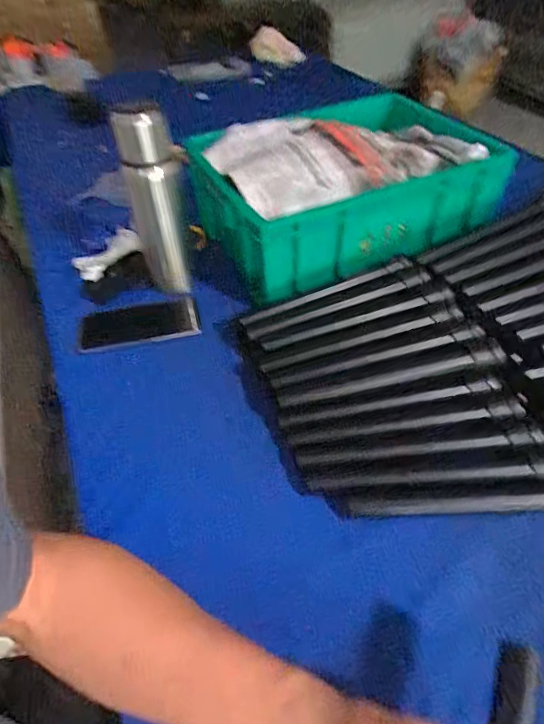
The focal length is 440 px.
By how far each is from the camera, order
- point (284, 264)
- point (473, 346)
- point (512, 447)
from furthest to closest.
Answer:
point (284, 264)
point (473, 346)
point (512, 447)

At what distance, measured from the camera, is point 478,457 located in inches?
17.13

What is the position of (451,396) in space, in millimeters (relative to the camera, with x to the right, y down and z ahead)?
(194, 38, 481)

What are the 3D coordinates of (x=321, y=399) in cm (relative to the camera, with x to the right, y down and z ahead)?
(5.3, 4.0, 47.6)

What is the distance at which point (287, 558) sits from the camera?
40.2cm

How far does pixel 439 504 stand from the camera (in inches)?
16.10

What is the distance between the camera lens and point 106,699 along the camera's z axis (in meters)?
0.30

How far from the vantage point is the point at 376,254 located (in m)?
0.63

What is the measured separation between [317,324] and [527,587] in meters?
0.32

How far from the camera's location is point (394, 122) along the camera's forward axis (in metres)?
0.85

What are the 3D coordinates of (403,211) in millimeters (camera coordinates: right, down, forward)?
(172, -198, 580)

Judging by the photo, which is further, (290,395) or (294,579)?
(290,395)

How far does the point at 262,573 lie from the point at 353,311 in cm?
31.1

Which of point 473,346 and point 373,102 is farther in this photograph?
point 373,102

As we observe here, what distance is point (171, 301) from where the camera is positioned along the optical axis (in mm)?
636

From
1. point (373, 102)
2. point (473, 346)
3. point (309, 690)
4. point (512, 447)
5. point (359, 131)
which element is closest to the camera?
point (309, 690)

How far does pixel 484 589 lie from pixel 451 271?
37.3 centimetres

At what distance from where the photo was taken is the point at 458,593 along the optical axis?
1.196 feet

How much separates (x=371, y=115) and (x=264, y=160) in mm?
375

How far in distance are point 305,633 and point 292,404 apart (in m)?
0.21

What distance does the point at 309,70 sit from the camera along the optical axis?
4.683 ft

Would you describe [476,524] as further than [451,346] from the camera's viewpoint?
No

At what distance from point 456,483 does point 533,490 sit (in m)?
0.07
